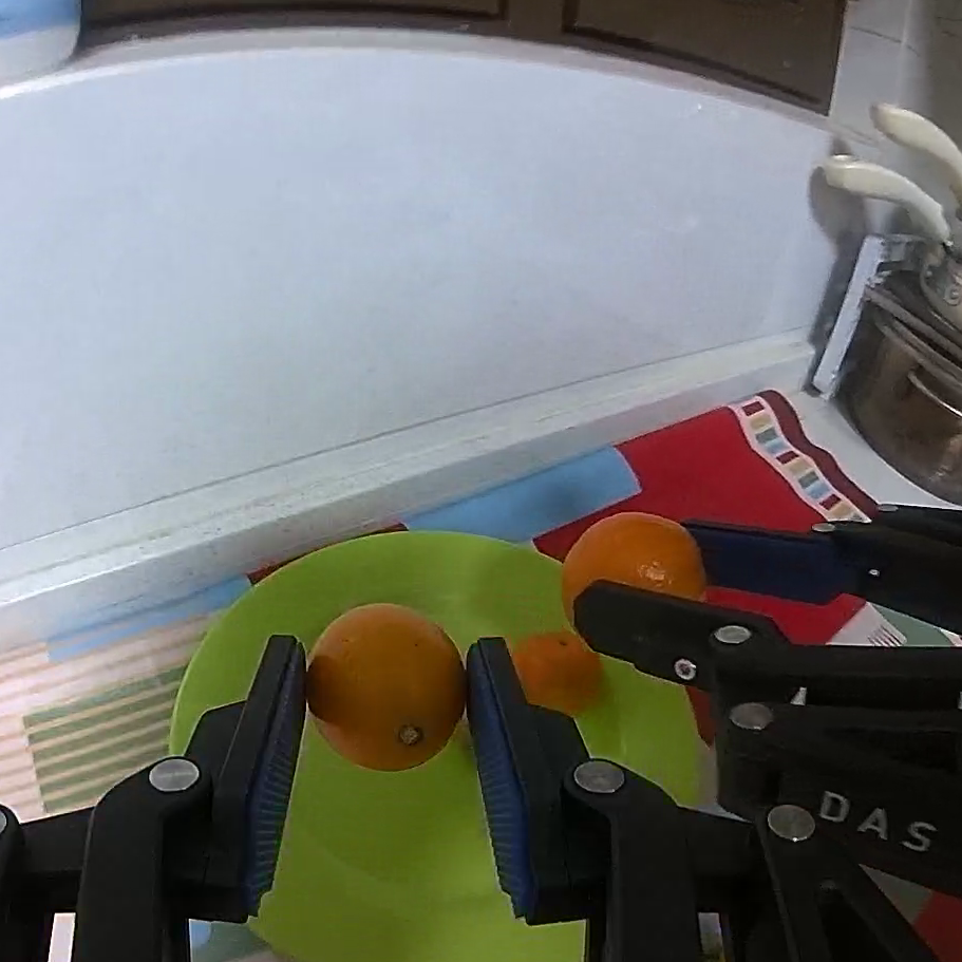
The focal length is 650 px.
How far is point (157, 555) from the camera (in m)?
0.28
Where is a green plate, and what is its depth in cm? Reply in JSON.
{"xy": [383, 897], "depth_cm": 20.1}
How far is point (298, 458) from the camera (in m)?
0.31
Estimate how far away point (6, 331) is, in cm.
19.9
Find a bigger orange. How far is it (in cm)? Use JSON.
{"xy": [383, 681], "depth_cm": 11.6}
